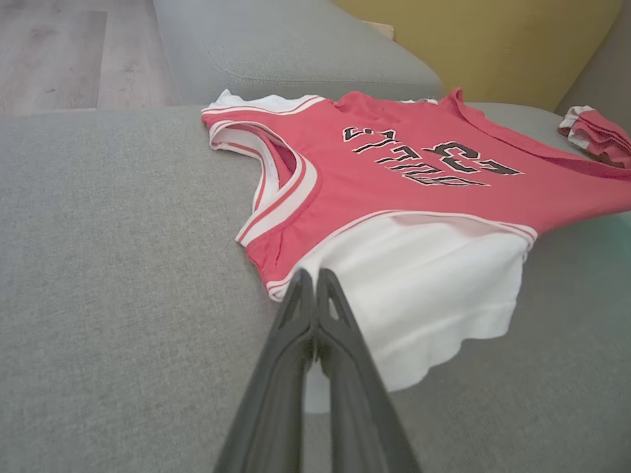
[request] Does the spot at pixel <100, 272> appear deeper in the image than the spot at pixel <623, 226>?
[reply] no
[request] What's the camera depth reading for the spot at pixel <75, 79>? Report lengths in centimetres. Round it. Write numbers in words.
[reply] one hundred fifteen centimetres
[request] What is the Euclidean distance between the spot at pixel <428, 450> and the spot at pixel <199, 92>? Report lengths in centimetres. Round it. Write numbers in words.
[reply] sixty-nine centimetres
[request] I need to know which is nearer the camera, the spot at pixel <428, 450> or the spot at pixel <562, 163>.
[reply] the spot at pixel <428, 450>
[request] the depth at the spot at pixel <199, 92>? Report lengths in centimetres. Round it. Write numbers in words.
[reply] sixty-five centimetres
